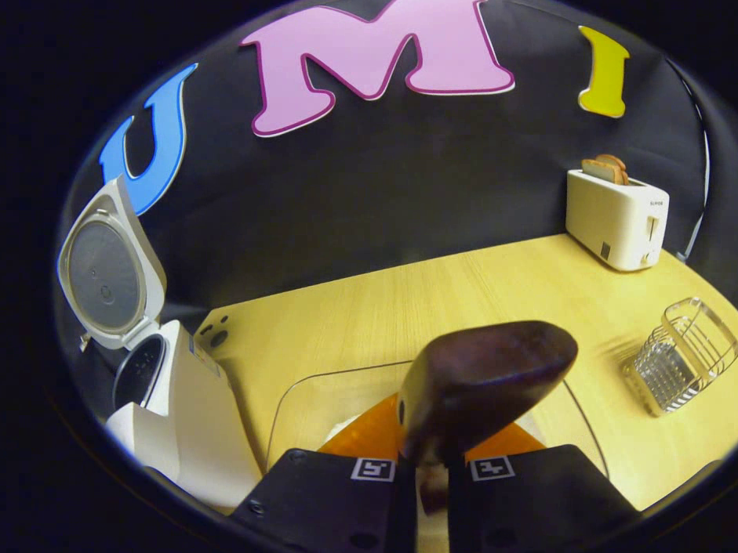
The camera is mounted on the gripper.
### what depth is the cream toaster at column 616, row 220 at
Give it in cm. No need to be exact.
Somewhere near 24 cm.

### Is the dark wooden spoon at column 483, row 381 or is the wooden table at column 428, row 303 the farther one from the camera?
That's the wooden table.

### What's the distance to the spot at column 394, row 186 from the camera position, in cm? No need to be exact.
36 cm.

### distance from camera to the spot at column 376, row 327, in cm? No need to be exact.
The depth is 37 cm.

### I'd like to know the distance between the wooden table at column 428, row 303 and the cream toaster at column 616, row 220. Give it in cm. No need to be exact.
roughly 35 cm

### I need to know which of the spot at column 446, row 134 and the spot at column 500, row 211 is farther from the camera.
Farther: the spot at column 500, row 211

